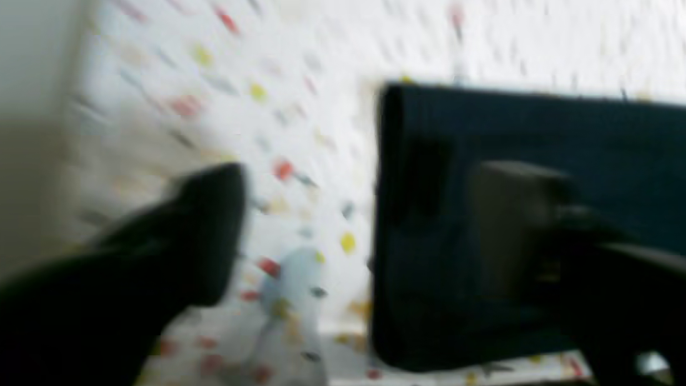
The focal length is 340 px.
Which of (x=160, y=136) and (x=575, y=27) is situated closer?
(x=160, y=136)

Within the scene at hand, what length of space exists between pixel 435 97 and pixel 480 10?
83mm

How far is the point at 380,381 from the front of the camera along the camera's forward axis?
0.638 feet

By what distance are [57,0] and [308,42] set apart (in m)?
0.133

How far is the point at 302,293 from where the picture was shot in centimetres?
20.2

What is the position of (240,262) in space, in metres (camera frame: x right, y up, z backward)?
(-0.058, -0.039, -0.196)

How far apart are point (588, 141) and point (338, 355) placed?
24.3 cm

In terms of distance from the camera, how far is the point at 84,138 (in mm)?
179

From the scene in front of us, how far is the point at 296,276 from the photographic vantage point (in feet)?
0.664

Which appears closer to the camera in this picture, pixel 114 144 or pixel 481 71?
pixel 114 144

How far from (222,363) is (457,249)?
15.3cm

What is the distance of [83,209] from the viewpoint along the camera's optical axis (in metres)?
0.174

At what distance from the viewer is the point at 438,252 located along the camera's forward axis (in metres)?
0.217

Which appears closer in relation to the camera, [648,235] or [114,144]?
[114,144]

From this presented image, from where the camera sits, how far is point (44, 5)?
7.48 inches

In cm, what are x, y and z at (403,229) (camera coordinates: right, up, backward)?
(4.0, -2.4, -21.6)

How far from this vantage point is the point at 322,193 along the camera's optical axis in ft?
0.696

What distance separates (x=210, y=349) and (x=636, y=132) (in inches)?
13.70

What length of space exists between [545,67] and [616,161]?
9.6 centimetres

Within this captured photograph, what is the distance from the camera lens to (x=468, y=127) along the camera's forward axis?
0.757 feet

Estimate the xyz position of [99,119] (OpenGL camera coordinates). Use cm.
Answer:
(-12.4, 3.7, -18.2)
